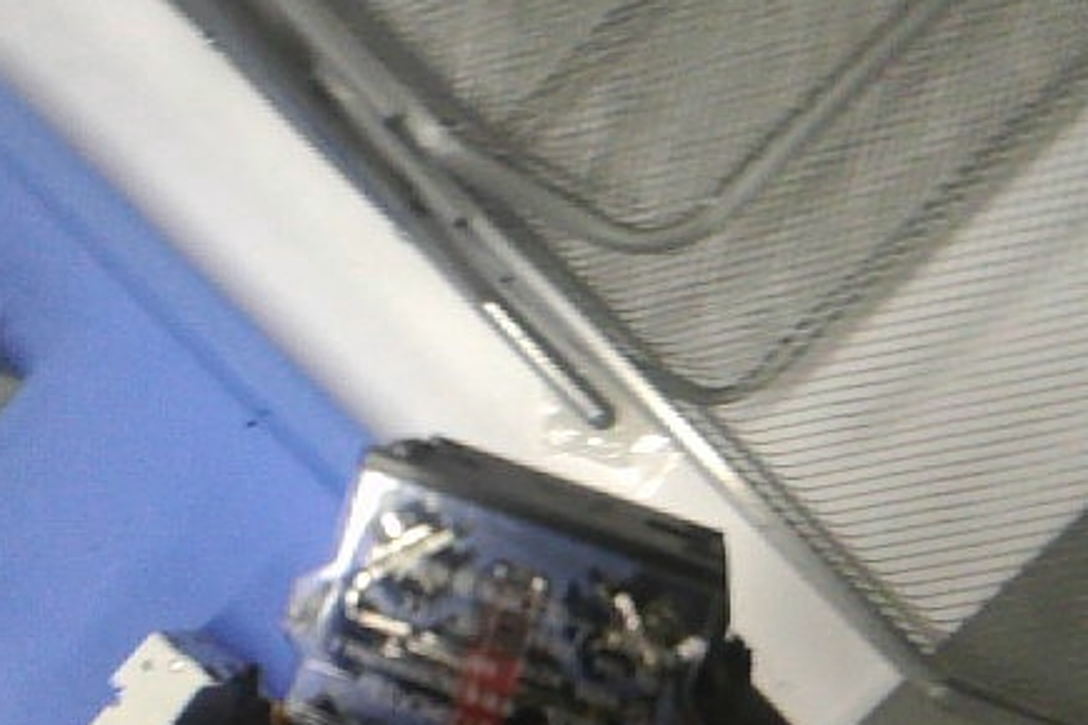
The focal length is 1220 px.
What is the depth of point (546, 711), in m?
0.104
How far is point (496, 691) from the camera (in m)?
0.105
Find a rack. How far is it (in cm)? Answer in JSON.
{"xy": [869, 238], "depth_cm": 38.8}
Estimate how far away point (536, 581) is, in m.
0.105
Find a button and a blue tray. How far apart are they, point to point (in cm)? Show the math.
Button: pixel (506, 651), depth: about 10.5 cm
Blue tray: pixel (96, 438), depth: about 43.2 cm
Offset in the image plane: about 13.8 cm
Depth offset = 43.2 - 10.5 = 32.7 cm
Straight-line distance = sqrt(offset in the image plane^2 + depth offset^2) = sqrt(13.8^2 + 32.7^2) = 35.5 cm
